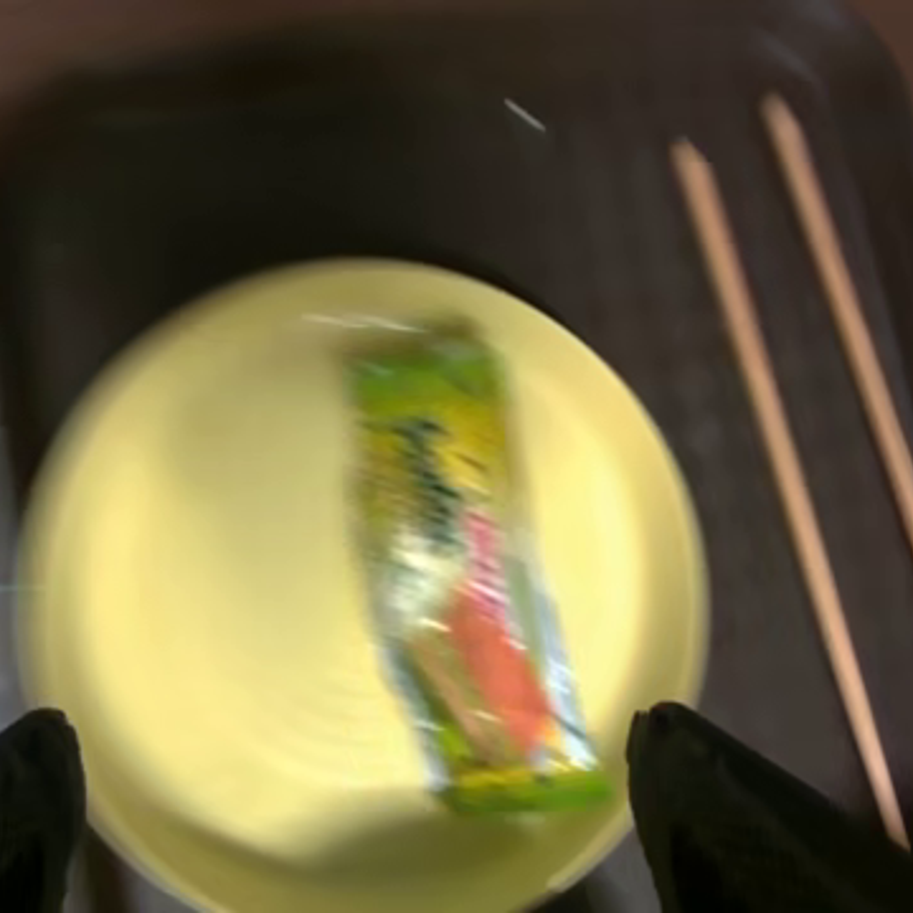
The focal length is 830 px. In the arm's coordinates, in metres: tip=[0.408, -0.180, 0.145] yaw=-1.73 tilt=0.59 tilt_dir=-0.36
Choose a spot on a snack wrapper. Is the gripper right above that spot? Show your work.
Snack wrapper: pixel (462, 612)
Where the gripper would land: (278, 636)
Offset right in the picture: about 0.052 m
Offset up in the picture: about 0.007 m
Picture right, in the arm's axes = (cos(yaw), sin(yaw)) = (cos(-1.73), sin(-1.73)) = (-0.159, -0.987)
Picture up, in the arm's axes = (-sin(yaw), cos(yaw)) = (0.987, -0.159)
Move = offset right * picture right + offset up * picture up = 0.052 * (-0.159, -0.987) + 0.007 * (0.987, -0.159) = (-0.001, -0.052) m
New position = tip + move = (0.408, -0.180) + (-0.001, -0.052) = (0.407, -0.232) m
Length of the move = sqrt((-0.001)^2 + (-0.052)^2) = 0.052 m
Lined up (within 0.02 m)? 0.052 >= 0.02, so no
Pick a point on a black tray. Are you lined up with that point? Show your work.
Black tray: pixel (452, 143)
Where the gripper would land: (278, 636)
Offset right in the picture: about 0.052 m
Offset up in the picture: about 0.151 m
Picture right, in the arm's axes = (cos(yaw), sin(yaw)) = (cos(-1.73), sin(-1.73)) = (-0.159, -0.987)
Picture up, in the arm's axes = (-sin(yaw), cos(yaw)) = (0.987, -0.159)
Move = offset right * picture right + offset up * picture up = 0.052 * (-0.159, -0.987) + 0.151 * (0.987, -0.159) = (0.141, -0.075) m
New position = tip + move = (0.408, -0.180) + (0.141, -0.075) = (0.549, -0.255) m
Length of the move = sqrt(0.141^2 + (-0.075)^2) = 0.160 m
Lined up (within 0.02 m)? 0.160 >= 0.02, so no
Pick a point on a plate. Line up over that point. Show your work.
Plate: pixel (199, 645)
Where the gripper would land: (278, 636)
Offset right in the picture: about -0.022 m
Offset up in the picture: about -0.003 m
Picture right, in the arm's axes = (cos(yaw), sin(yaw)) = (cos(-1.73), sin(-1.73)) = (-0.159, -0.987)
Picture up, in the arm's axes = (-sin(yaw), cos(yaw)) = (0.987, -0.159)
Move = offset right * picture right + offset up * picture up = -0.022 * (-0.159, -0.987) + (-0.003) * (0.987, -0.159) = (0.001, 0.022) m
New position = tip + move = (0.408, -0.180) + (0.001, 0.022) = (0.409, -0.158) m
Length of the move = sqrt(0.001^2 + 0.022^2) = 0.022 m
Lined up before moving (within 0.02 m)? 0.022 >= 0.02, so no
